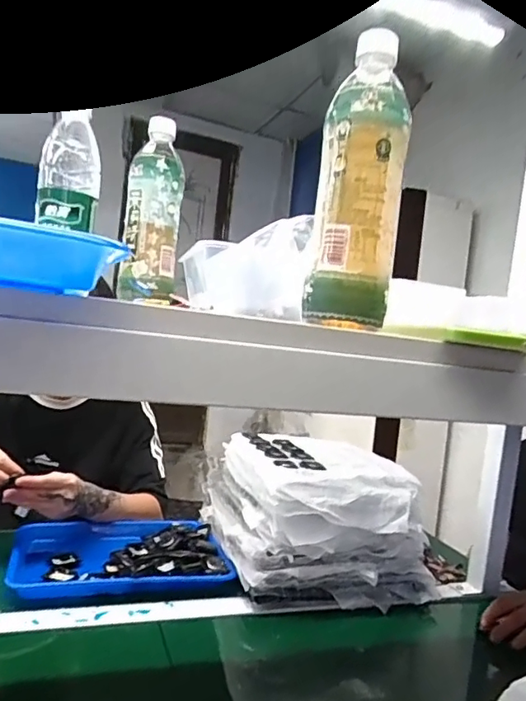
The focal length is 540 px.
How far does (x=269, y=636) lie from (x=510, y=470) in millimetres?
440

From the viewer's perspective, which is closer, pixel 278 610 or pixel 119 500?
pixel 278 610

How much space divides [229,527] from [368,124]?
666 millimetres

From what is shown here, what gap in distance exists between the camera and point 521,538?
1073mm

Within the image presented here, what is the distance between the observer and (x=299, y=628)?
770 mm

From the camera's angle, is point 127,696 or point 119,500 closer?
point 127,696

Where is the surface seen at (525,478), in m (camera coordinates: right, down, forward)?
(0.491, 0.240, 1.016)

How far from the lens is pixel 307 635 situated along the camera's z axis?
0.770 metres

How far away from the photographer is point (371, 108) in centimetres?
38.4

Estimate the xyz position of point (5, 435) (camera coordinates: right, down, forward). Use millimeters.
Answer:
(-495, 162, 1044)

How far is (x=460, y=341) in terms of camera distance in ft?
1.266

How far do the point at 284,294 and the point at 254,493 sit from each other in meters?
0.409

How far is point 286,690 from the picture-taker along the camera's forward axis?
0.825 m

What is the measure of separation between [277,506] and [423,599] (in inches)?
10.32

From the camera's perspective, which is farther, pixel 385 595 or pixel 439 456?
pixel 439 456

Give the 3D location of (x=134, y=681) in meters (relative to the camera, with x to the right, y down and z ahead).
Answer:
(-0.199, 0.515, 0.845)

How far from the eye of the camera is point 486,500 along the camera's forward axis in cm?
86.2

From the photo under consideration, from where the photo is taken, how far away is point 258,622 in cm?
77.3

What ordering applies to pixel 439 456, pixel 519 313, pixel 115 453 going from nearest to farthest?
1. pixel 519 313
2. pixel 115 453
3. pixel 439 456

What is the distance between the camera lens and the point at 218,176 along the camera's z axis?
110.37 inches

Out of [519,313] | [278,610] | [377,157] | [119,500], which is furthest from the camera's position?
[119,500]

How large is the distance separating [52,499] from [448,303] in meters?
0.648

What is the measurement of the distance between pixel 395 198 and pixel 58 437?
0.912m
